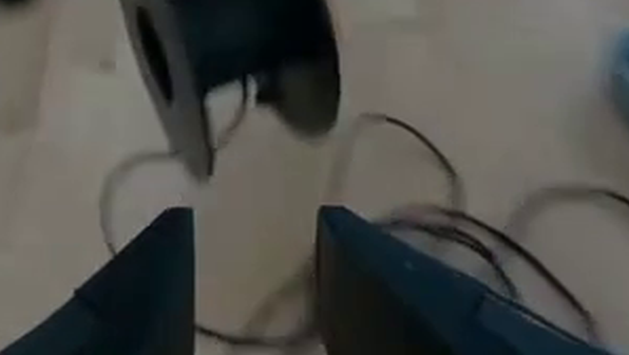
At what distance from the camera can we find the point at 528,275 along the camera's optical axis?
29.9 centimetres

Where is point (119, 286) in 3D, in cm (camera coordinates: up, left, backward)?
(-1.2, 2.2, -7.4)

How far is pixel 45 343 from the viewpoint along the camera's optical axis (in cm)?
6.1

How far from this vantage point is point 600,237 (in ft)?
1.015

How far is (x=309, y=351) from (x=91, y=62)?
21.1 centimetres

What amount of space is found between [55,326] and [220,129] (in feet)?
0.944

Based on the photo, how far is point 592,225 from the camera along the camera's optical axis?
313 mm

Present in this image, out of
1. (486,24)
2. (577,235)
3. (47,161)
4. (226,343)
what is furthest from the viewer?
(486,24)

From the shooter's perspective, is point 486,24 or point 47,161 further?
point 486,24

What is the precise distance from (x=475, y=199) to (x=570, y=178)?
1.69 inches

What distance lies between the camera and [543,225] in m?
0.313

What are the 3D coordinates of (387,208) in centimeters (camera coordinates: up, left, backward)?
(-1.3, -3.1, -31.9)

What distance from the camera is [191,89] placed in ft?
0.531

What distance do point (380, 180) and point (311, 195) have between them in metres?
0.033

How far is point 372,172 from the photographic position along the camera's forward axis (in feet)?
1.086

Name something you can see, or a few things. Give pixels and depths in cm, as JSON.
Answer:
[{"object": "table", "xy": [459, 53], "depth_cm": 37.4}]

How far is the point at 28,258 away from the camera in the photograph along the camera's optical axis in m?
0.305

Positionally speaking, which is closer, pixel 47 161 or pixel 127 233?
pixel 127 233
